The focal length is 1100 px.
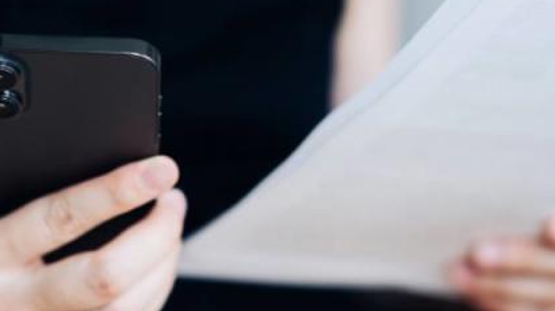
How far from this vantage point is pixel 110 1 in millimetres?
846

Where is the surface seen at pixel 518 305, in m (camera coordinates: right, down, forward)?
(0.15, 0.09, 0.71)

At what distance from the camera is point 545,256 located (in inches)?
27.6

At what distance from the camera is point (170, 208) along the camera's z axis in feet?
1.65

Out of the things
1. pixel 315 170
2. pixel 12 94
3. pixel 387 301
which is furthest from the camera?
pixel 387 301

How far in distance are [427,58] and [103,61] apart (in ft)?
0.47

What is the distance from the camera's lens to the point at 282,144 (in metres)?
0.87

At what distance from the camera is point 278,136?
0.88 m

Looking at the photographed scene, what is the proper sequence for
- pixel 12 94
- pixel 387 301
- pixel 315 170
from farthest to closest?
1. pixel 387 301
2. pixel 315 170
3. pixel 12 94

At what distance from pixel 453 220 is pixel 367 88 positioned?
18 cm

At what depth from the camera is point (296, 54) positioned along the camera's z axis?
3.04 ft

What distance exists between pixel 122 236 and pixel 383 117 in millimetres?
133

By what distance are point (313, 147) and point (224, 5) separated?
39 cm

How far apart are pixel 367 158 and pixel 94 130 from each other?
15cm

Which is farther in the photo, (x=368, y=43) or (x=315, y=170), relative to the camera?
(x=368, y=43)

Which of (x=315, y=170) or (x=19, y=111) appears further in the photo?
(x=315, y=170)

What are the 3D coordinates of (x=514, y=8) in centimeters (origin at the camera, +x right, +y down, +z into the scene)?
(10, -6, 48)

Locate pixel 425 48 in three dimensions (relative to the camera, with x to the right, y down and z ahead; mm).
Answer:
(65, -47, 486)

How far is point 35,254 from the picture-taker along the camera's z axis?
48cm

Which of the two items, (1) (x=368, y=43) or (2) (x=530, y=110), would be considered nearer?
(2) (x=530, y=110)

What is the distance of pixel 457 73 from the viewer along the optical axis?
51 centimetres

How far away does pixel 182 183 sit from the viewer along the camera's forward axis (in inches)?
31.0

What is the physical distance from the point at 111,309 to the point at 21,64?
4.9 inches
